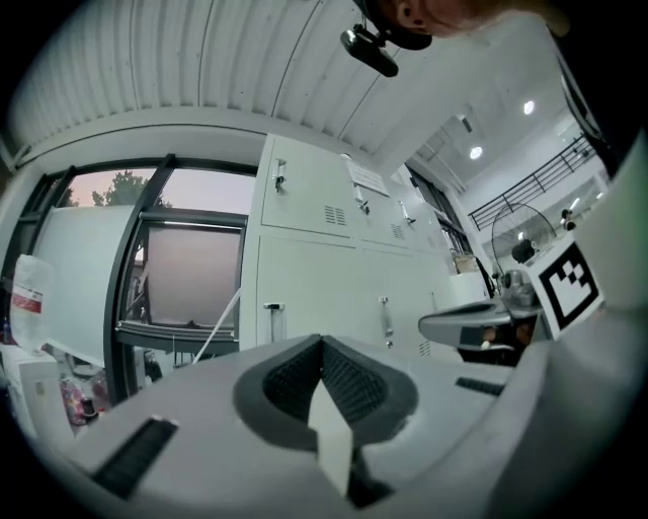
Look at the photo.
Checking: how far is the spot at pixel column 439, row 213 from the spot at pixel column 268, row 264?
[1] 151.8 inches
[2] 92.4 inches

1

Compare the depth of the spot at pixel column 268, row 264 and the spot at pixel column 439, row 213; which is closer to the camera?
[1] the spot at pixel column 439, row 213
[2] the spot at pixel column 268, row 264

2

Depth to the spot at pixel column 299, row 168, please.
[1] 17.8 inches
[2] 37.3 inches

1

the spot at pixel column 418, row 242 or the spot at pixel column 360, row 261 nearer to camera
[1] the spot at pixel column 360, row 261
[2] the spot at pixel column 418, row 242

1

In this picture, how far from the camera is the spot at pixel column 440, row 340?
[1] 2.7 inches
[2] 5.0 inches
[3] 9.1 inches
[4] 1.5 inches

2

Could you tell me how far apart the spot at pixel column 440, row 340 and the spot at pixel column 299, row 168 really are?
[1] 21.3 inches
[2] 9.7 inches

1

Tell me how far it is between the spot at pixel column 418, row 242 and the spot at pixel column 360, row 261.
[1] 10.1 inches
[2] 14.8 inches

2

